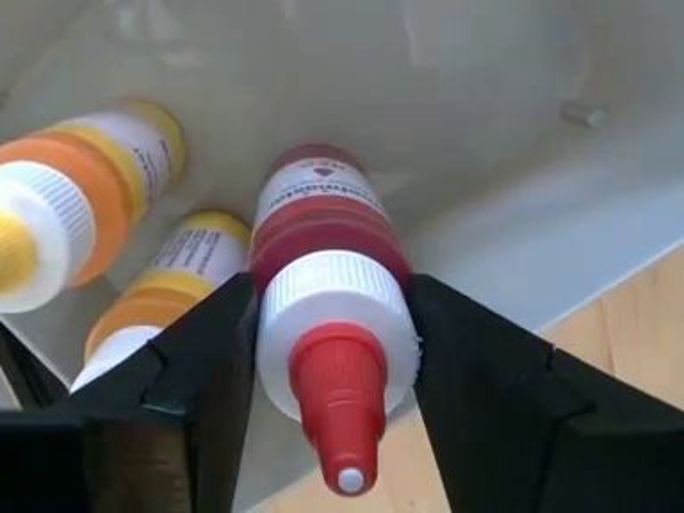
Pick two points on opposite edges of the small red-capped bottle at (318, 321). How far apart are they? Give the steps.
Real span ≈ 2.3 cm
Opposite edges: (260, 325), (408, 317)
Span in the image = √((408 − 260)² + (325 − 317)²) = 148 px
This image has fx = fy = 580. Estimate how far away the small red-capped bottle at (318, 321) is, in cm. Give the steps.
Distance from the camera = focal length × real span ÷ span in the image = 580 × 2.3 ÷ 148 = 9.0 cm
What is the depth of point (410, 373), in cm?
9.2
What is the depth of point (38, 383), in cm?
21.2
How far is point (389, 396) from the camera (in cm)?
9.2
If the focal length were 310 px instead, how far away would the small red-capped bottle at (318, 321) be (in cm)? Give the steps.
Distance from the camera = focal length × real span ÷ span in the image = 310 × 2.3 ÷ 148 = 4.8 cm
